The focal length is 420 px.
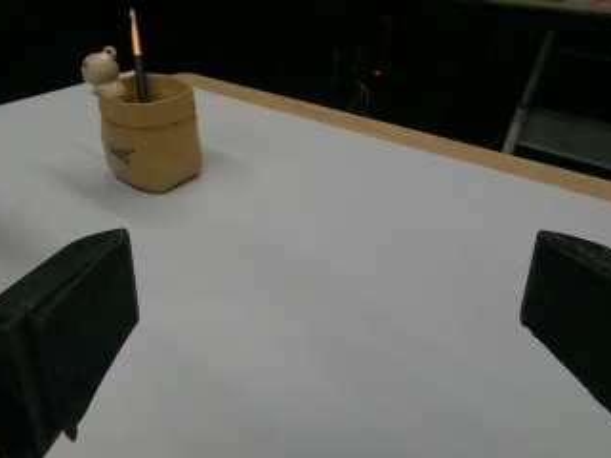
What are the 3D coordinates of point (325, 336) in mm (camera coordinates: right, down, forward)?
(11, 59, 226)

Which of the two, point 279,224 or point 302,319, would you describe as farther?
point 279,224

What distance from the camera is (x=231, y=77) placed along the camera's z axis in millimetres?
1576

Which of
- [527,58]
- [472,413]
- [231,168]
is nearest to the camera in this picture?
[472,413]

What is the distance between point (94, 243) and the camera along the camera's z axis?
0.260 ft

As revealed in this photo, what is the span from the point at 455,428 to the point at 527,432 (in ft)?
0.11

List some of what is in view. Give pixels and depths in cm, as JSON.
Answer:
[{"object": "thin pencil-like brush", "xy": [138, 56], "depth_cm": 34.2}, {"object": "tan pot", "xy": [149, 134], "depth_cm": 31.1}]

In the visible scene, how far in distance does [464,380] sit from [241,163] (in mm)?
269

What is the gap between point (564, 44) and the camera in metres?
1.37

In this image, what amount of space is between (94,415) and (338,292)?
0.468 feet

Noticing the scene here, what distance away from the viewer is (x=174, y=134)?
0.32m

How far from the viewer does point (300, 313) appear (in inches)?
9.39

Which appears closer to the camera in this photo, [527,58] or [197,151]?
[197,151]

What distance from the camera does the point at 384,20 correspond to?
74.08 inches

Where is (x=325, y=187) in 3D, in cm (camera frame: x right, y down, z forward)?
(1.7, -3.5, 35.7)

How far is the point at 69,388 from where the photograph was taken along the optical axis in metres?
0.06

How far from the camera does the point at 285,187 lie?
0.35 metres

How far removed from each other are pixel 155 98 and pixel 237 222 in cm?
14.2
